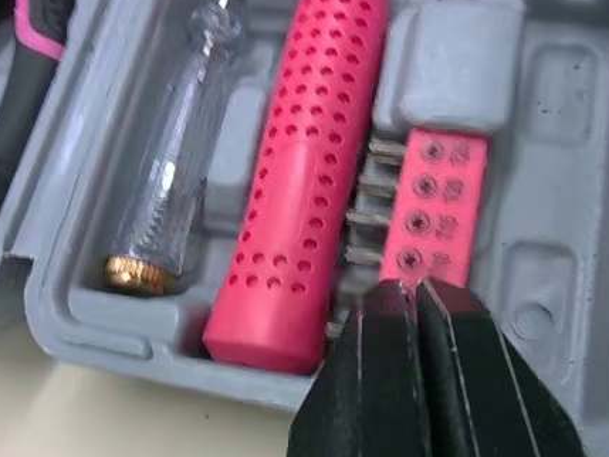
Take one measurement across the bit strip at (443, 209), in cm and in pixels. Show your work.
Real size ≈ 1.6 cm
Edge pixels: (395, 202), (477, 215)
Size in pixels = √((477 − 395)² + (215 − 202)²) = 83 px
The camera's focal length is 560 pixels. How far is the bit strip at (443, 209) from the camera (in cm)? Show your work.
Distance from the camera = focal length × real size ÷ size in pixels = 560 × 1.6 ÷ 83 = 10.8 cm
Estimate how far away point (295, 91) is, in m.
0.116
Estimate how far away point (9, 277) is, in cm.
11.6
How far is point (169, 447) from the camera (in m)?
0.116
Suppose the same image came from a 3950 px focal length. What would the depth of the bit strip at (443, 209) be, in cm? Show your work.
Distance from the camera = focal length × real size ÷ size in pixels = 3950 × 1.6 ÷ 83 = 76.1 cm
